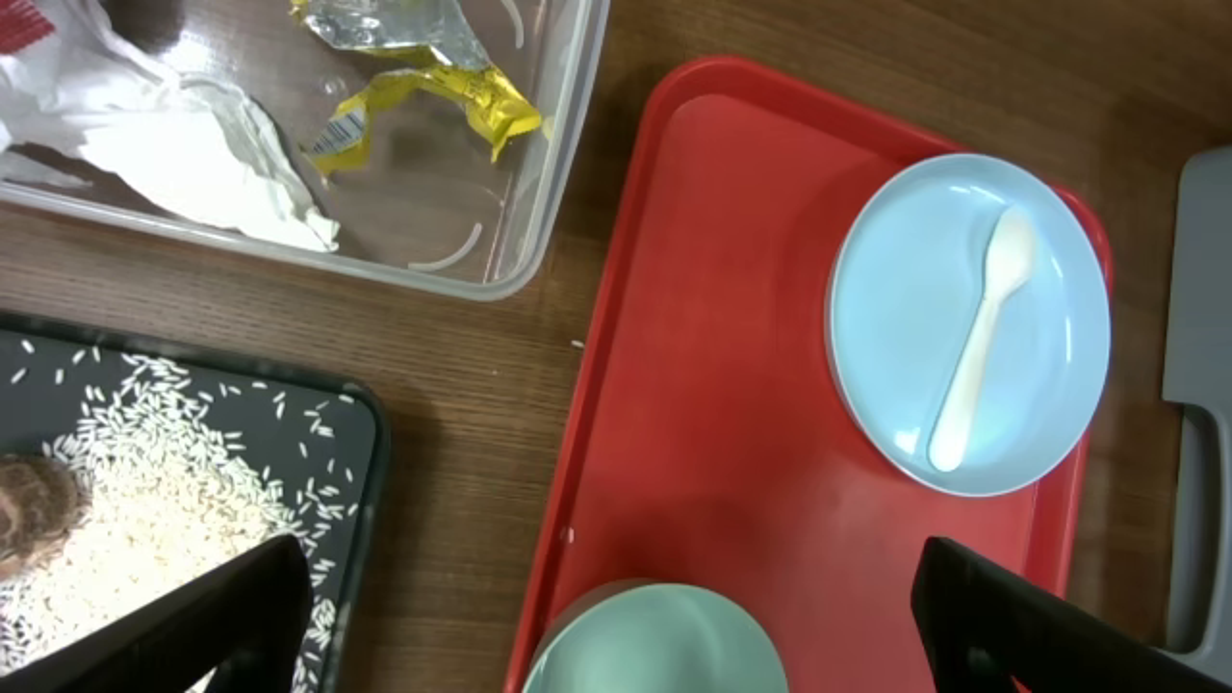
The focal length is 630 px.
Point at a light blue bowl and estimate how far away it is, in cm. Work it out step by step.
Pixel: (655, 645)
Edges: (545, 638), (769, 638)
Size in the image = 769 - 545 = 224 px
Real size ≈ 9.5 cm
Distance = focal length · real size / size in the image = 630 · 9.5 / 224 = 26.7 cm
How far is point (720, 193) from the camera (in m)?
0.322
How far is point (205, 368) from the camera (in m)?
0.259
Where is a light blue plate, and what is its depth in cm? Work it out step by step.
Pixel: (969, 318)
Edges: (969, 154), (969, 495)
Size in the image = 495 - 154 = 341 px
Real size ≈ 18.6 cm
Distance = focal length · real size / size in the image = 630 · 18.6 / 341 = 34.4 cm
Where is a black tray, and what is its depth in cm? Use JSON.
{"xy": [355, 434], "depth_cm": 27.2}
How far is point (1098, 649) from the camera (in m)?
0.062
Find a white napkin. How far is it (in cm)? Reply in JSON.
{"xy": [212, 164], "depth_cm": 23.6}
